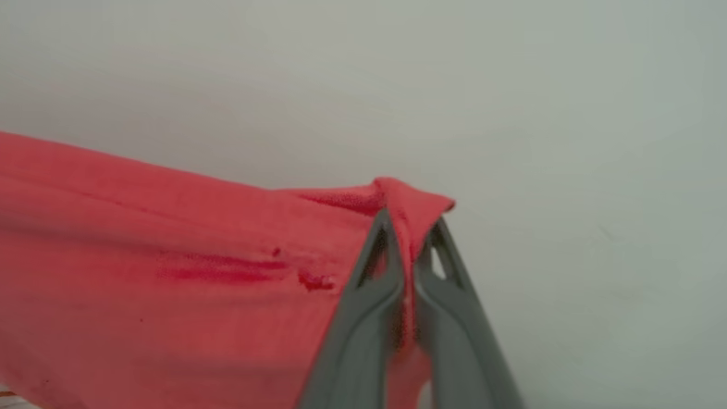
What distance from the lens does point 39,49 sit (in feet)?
0.955

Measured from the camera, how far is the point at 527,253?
1.041 ft

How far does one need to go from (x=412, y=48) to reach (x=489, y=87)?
0.161 ft

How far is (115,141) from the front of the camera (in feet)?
1.065

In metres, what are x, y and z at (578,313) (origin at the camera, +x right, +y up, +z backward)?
(0.169, -0.086, -0.345)

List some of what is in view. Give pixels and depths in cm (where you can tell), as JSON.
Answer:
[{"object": "garment", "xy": [92, 265]}, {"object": "bare pale wall", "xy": [646, 52], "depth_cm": 22.2}]

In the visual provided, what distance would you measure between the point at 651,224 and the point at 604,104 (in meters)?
0.098

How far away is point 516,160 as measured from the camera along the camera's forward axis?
0.900 feet

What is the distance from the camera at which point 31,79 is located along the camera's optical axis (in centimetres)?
30.6

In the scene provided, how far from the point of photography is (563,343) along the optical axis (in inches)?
14.57

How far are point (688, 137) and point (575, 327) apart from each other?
0.178 metres

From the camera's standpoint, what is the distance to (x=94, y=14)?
0.885 feet

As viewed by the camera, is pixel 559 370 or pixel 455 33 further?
pixel 559 370

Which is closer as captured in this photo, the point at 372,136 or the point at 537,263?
the point at 372,136

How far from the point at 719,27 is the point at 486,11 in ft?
0.384

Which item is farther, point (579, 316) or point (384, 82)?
point (579, 316)

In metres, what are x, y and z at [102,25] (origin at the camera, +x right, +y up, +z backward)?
(-0.152, 0.105, -0.273)

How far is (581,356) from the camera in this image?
376mm
